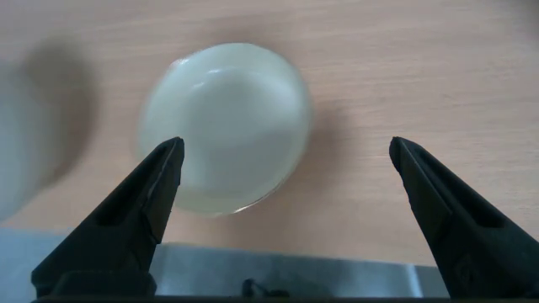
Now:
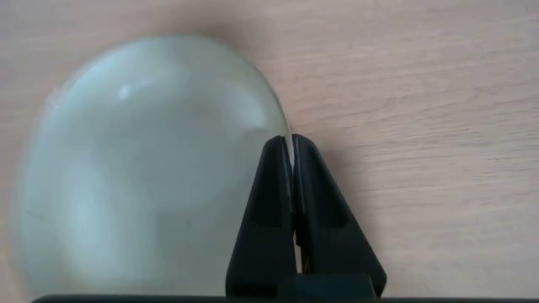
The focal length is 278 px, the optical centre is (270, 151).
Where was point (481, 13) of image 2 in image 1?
[453, 44]
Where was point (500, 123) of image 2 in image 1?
[455, 120]
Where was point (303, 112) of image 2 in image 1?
[320, 104]
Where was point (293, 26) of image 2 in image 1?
[319, 45]
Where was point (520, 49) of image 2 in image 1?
[477, 71]
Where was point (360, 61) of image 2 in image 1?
[364, 73]
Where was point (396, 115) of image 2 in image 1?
[384, 111]
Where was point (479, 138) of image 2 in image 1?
[439, 129]
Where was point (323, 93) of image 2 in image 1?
[335, 93]
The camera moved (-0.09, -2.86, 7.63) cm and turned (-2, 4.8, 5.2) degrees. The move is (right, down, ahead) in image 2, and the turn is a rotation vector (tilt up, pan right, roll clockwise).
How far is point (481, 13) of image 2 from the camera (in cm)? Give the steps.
Same point in image 1: (453, 44)
Lens distortion: small
Corrected for the turn = (453, 44) rotated by (2, -4.8, -5.2) degrees = (413, 24)
Disparity in x = 413 - 481 = -68 px
Pixels from centre = 413 - 270 = 143 px
Depth = (focal length * move right - pixels from centre * move ahead) / disparity = (278 * (-0.09) - 143 * 7.63) / (-68) = (-25.02 - 1091.09) / (-68) = -1116.11 / (-68) = 16.4 cm
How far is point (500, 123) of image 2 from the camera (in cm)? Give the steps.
Same point in image 1: (455, 120)
Lens distortion: small
Corrected for the turn = (455, 120) rotated by (2, -4.8, -5.2) degrees = (420, 97)
Disparity in x = 420 - 500 = -80 px
Pixels from centre = 420 - 270 = 150 px
Depth = (focal length * move right - pixels from centre * move ahead) / disparity = (278 * (-0.09) - 150 * 7.63) / (-80) = (-25.02 - 1144.5) / (-80) = -1169.52 / (-80) = 14.6 cm
